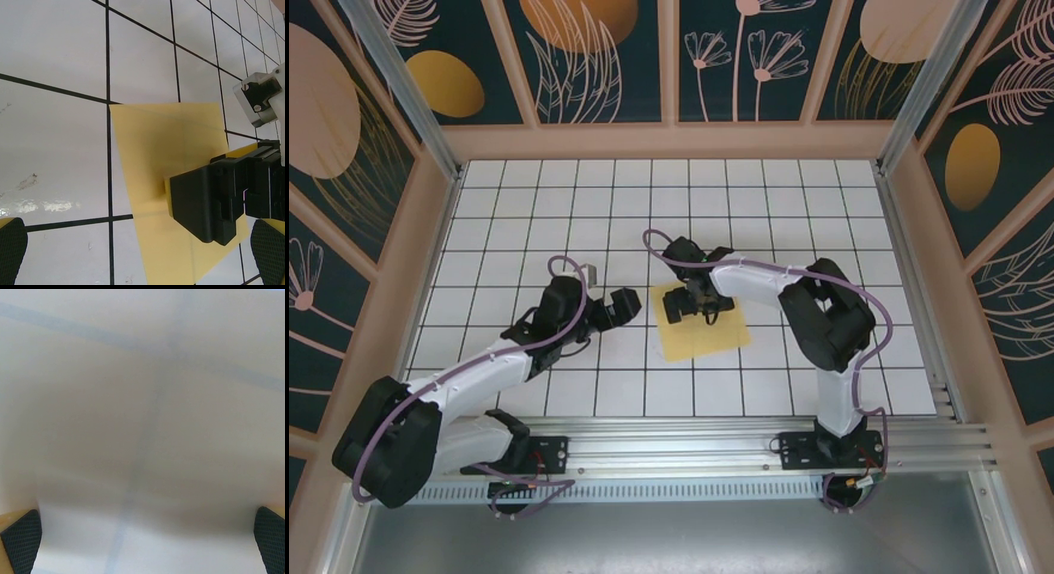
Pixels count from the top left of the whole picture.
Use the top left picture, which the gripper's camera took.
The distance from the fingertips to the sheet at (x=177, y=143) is 17.7 cm.
